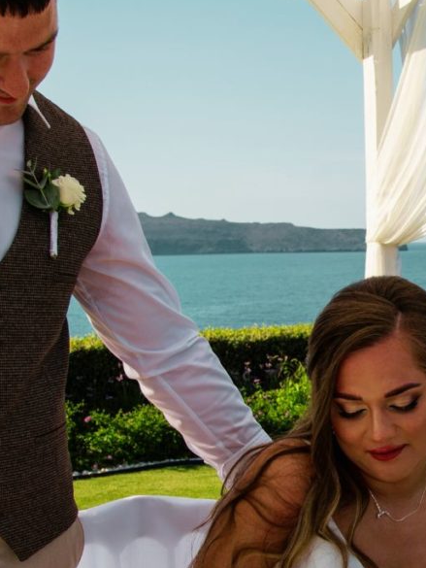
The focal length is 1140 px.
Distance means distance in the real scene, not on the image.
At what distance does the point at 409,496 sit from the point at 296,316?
50638mm

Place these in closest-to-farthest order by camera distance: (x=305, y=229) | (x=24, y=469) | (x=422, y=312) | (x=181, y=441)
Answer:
(x=24, y=469) → (x=422, y=312) → (x=181, y=441) → (x=305, y=229)

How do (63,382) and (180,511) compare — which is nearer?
(63,382)

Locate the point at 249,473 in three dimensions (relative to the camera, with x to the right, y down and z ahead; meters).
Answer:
(0.07, 0.34, 2.02)

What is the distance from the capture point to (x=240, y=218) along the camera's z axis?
68103 mm

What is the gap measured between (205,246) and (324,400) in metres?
69.0

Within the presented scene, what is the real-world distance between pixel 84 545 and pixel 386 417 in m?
0.70

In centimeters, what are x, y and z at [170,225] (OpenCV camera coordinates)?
(-261, -354, 6972)

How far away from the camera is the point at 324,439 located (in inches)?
79.0

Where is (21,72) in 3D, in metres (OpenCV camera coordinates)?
(-0.27, -0.29, 1.60)

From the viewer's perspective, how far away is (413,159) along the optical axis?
4.82 metres

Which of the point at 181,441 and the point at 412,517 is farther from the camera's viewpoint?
the point at 181,441

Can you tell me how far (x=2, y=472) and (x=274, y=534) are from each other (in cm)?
53

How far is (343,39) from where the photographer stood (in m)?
5.21

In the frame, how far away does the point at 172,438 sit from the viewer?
22.5ft

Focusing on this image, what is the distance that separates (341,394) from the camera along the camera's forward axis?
1.95m

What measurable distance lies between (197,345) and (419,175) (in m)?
2.87

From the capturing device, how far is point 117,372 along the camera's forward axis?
24.6 feet

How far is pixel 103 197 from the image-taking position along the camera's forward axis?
1969 millimetres

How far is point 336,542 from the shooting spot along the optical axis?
1.96m

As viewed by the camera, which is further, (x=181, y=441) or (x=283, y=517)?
(x=181, y=441)

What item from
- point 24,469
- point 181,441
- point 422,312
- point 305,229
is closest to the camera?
point 24,469

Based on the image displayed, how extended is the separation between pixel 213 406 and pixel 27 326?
52 cm
